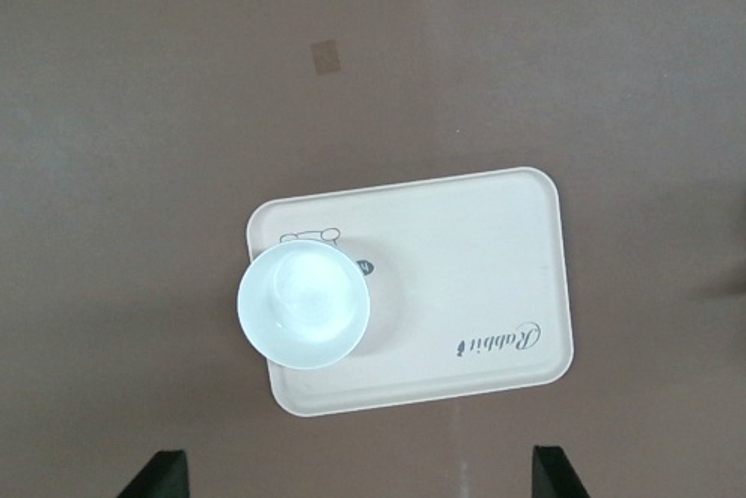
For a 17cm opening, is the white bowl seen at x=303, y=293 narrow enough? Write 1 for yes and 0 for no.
1
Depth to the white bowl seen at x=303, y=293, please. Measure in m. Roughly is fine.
The camera is 0.56m from the white bowl seen at x=303, y=293.
